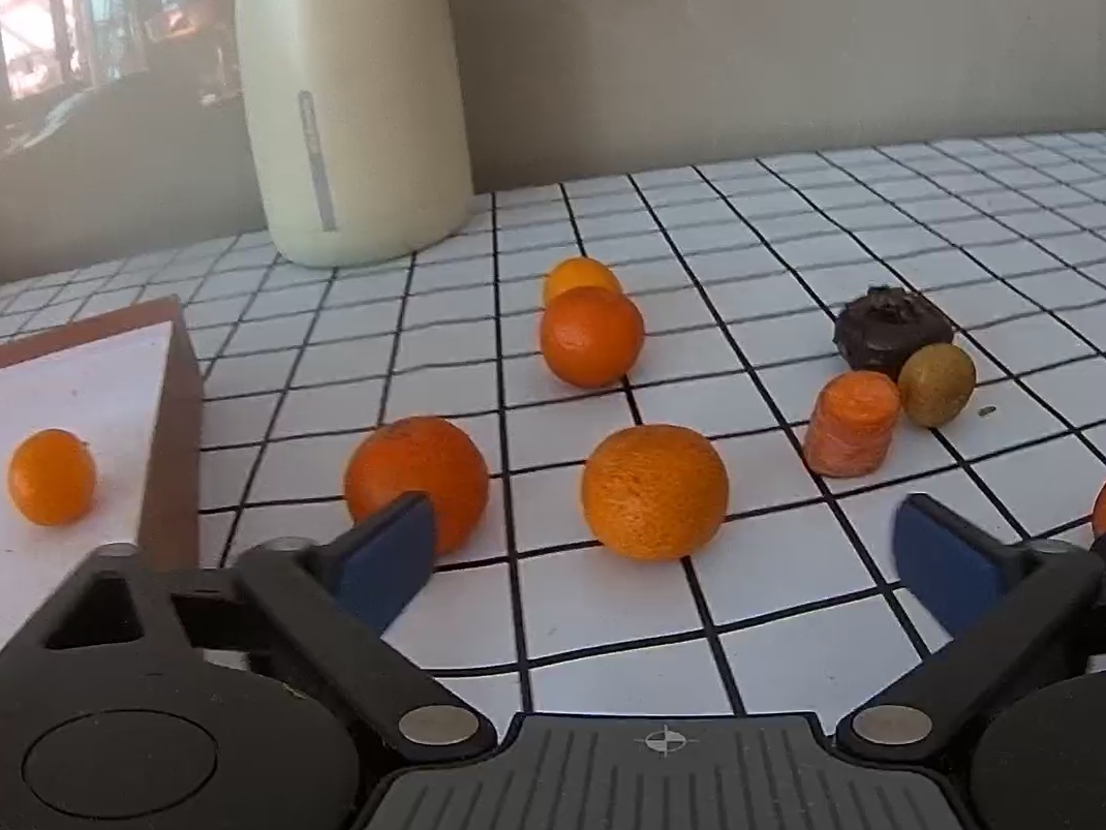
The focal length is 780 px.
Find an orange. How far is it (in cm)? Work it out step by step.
Location: (652, 486)
Endpoints: (581, 492), (728, 492)
Apparent size = 728 - 581 = 147 px
Physical size: about 3.9 cm
Depth = focal length * physical size / apparent size = 780 * 3.9 / 147 = 20.7 cm
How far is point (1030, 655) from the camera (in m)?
0.069
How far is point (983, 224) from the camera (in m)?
0.423
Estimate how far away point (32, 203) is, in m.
0.477
